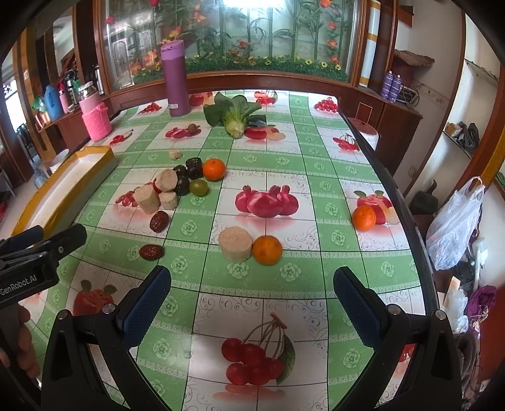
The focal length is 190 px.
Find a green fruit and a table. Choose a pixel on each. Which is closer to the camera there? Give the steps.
Green fruit: at (199, 187), depth ≈ 26.1 cm
Table: at (316, 177), depth ≈ 30.7 cm
Depths: 26.1 < 30.7
Closer: green fruit
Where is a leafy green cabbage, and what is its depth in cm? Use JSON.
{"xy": [235, 114], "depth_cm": 37.0}
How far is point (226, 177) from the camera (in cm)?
30.1
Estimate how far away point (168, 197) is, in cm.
24.9
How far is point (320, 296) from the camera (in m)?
0.184
